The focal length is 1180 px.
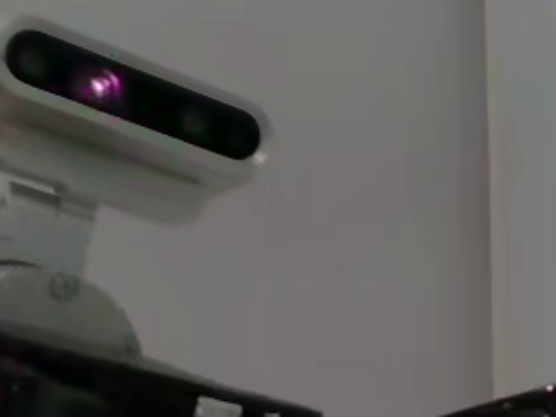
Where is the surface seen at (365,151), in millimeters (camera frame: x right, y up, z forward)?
(60, 40, 813)

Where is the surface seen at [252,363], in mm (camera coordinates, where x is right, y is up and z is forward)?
(-18, -106, 805)

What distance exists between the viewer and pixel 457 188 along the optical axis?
83.8cm

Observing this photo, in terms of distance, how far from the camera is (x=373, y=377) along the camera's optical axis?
834mm

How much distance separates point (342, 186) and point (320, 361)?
12.4cm

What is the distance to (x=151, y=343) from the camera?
0.781 m

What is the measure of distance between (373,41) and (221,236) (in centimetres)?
16.8

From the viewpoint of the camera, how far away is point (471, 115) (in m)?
0.835

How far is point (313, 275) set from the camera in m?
0.811

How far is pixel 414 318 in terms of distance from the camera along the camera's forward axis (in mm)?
839

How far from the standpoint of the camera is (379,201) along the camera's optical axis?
820mm

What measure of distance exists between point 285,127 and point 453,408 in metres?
0.244

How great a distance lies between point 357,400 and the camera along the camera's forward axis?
32.76 inches

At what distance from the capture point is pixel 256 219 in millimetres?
794

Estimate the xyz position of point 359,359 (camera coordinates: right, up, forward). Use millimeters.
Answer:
(58, -107, 829)

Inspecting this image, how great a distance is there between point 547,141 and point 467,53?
100mm
